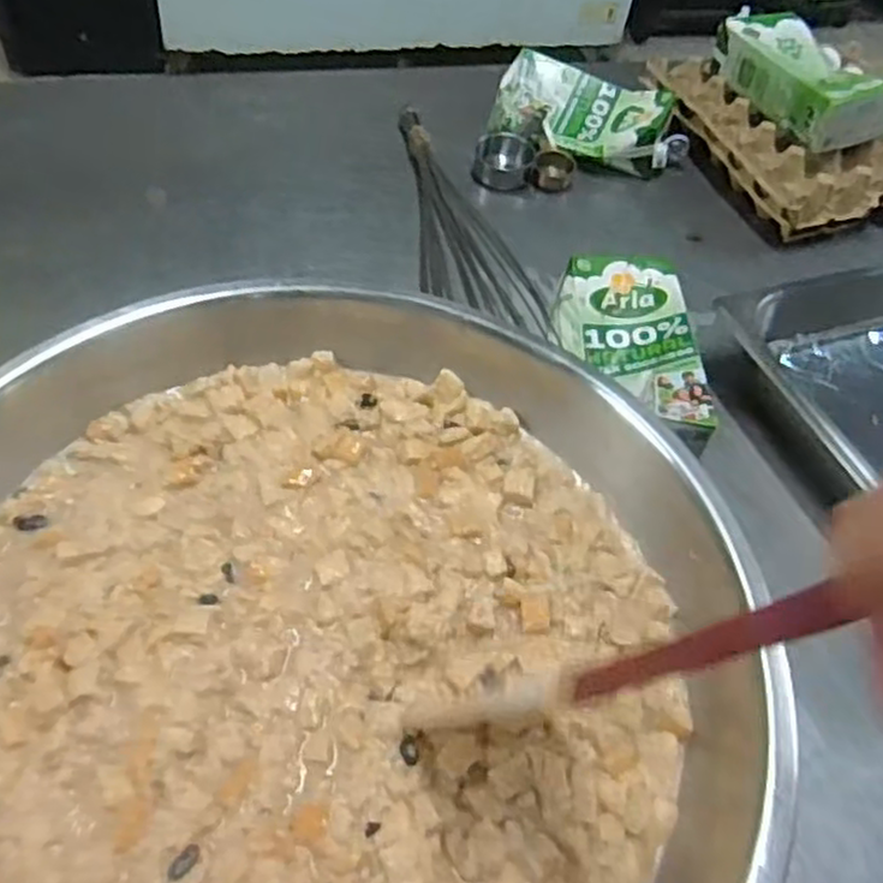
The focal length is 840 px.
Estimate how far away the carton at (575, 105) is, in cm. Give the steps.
Opposite edges: (497, 87), (685, 146)
True size ≈ 21.7 cm
Apparent size = √((685 − 497)² + (146 − 87)²) = 197 px
Depth = focal length × true size / apparent size = 840 × 21.7 / 197 = 92.5 cm
